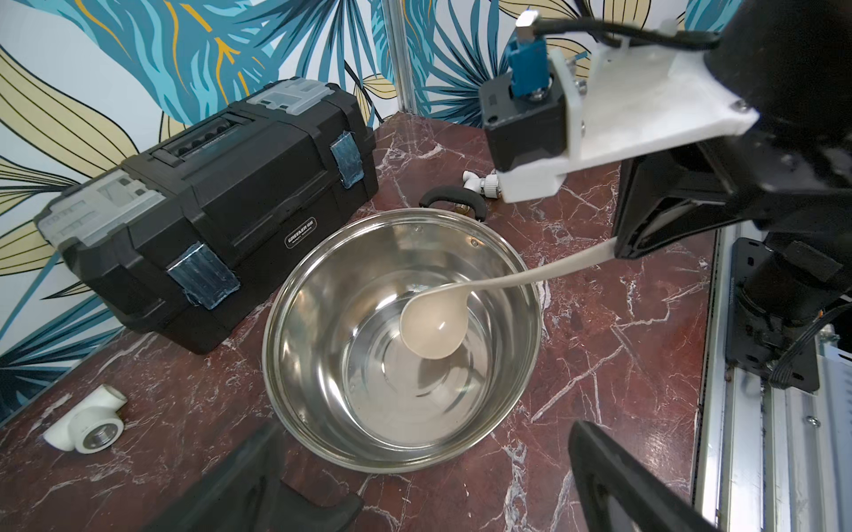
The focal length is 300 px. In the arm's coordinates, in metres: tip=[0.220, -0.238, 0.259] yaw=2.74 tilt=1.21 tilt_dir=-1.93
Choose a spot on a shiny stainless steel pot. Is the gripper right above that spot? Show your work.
Shiny stainless steel pot: at (386, 411)
Where the gripper would land: (451, 513)
Gap right in the picture ≈ -0.069 m
Gap up in the picture ≈ 0.087 m
Picture right, in the arm's axes = (cos(yaw), sin(yaw)) = (cos(2.74), sin(2.74)) = (-0.920, 0.391)
Picture up, in the arm's axes = (-sin(yaw), cos(yaw)) = (-0.391, -0.920)
Move = gap right × picture right + gap up × picture up = -0.069 × (-0.920, 0.391) + 0.087 × (-0.391, -0.920) = (0.029, -0.107) m
Goal = tip + move = (0.220, -0.238) + (0.029, -0.107) = (0.249, -0.345) m
Distance to move = √(0.029² + (-0.107)²) = 0.111 m
Lined up (within 0.02 m)? 0.111 ≥ 0.02, so no
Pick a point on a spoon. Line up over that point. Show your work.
Spoon: at (433, 320)
Where the gripper would land: (451, 513)
Gap right in the picture ≈ -0.010 m
Gap up in the picture ≈ 0.161 m
Picture right, in the arm's axes = (cos(yaw), sin(yaw)) = (cos(2.74), sin(2.74)) = (-0.920, 0.391)
Picture up, in the arm's axes = (-sin(yaw), cos(yaw)) = (-0.391, -0.920)
Move = gap right × picture right + gap up × picture up = -0.010 × (-0.920, 0.391) + 0.161 × (-0.391, -0.920) = (-0.054, -0.152) m
Goal = tip + move = (0.220, -0.238) + (-0.054, -0.152) = (0.166, -0.390) m
Distance to move = √((-0.054)² + (-0.152)²) = 0.161 m
Lined up before moving (within 0.02 m)? 0.161 ≥ 0.02, so no
